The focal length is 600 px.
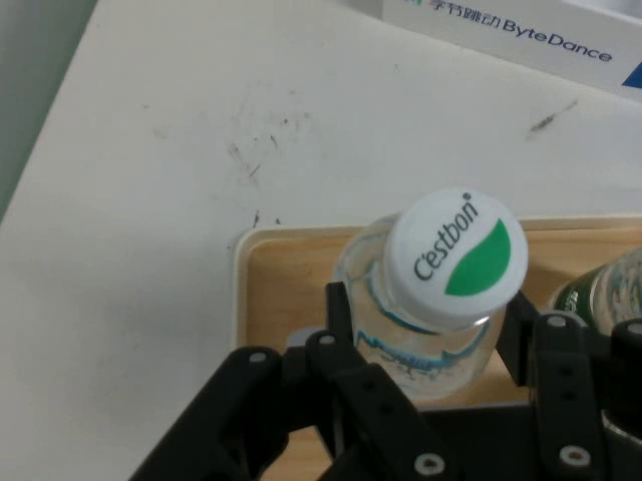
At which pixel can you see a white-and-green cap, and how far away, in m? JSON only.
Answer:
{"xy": [459, 259], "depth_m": 0.144}

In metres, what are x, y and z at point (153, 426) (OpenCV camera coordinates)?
(-0.111, 0.124, 0.406)

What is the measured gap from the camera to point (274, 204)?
43.5 cm

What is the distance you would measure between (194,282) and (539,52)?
29.0cm

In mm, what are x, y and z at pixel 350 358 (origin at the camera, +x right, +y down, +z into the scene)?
(6, 26, 135)

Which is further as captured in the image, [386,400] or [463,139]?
[463,139]

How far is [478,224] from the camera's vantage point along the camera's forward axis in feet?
0.484

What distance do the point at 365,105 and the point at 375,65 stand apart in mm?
33

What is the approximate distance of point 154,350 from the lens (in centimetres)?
41.6

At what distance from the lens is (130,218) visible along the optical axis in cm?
43.9

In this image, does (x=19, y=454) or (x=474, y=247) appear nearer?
(x=474, y=247)

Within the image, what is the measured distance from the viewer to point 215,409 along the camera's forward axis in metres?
0.119

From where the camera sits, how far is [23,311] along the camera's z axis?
1.403 ft

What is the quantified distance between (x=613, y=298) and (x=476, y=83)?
0.703ft

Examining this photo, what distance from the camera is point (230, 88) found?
0.458 m

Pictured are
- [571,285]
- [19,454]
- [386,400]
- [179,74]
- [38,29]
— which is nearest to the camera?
[386,400]

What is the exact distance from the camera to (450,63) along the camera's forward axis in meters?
0.452

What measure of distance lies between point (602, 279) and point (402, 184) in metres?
0.162
